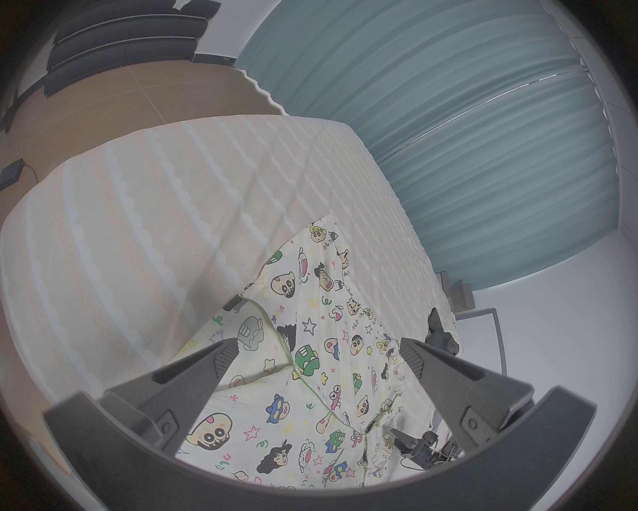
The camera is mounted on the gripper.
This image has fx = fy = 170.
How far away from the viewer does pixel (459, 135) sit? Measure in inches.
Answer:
The depth is 32.4 inches.
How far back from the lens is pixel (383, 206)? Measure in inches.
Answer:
31.2 inches from the camera.
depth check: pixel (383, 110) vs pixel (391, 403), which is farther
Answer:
Probably pixel (383, 110).
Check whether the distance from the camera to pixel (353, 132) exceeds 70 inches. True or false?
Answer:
False.
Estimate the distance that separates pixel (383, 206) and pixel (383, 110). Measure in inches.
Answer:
It's about 32.2 inches.
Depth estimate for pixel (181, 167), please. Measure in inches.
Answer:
Approximately 8.2 inches.
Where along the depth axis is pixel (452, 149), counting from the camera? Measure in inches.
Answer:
Roughly 35.7 inches from the viewpoint.
